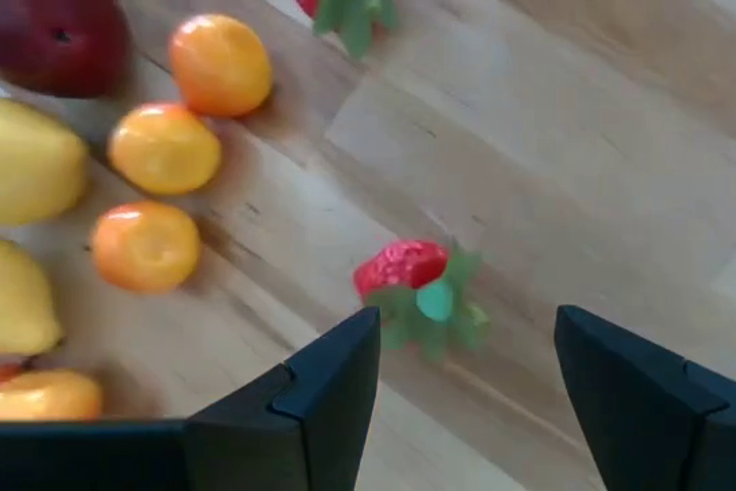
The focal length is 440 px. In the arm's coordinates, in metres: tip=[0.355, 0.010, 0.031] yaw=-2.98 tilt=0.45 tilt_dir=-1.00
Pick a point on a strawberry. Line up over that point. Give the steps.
Strawberry: pixel (402, 268)
Where the gripper would land: (489, 308)
Gap right in the picture ≈ -0.025 m
Gap up in the picture ≈ 0.013 m
Picture right, in the arm's axes = (cos(yaw), sin(yaw)) = (cos(-2.98), sin(-2.98)) = (-0.987, -0.161)
Picture up, in the arm's axes = (-sin(yaw), cos(yaw)) = (0.161, -0.987)
Move = gap right × picture right + gap up × picture up = -0.025 × (-0.987, -0.161) + 0.013 × (0.161, -0.987) = (0.027, -0.009) m
Goal = tip + move = (0.355, 0.010) + (0.027, -0.009) = (0.382, 0.001) m
Distance to move = √(0.027² + (-0.009)²) = 0.028 m
Lined up already (within 0.02 m)? 0.028 ≥ 0.02, so no
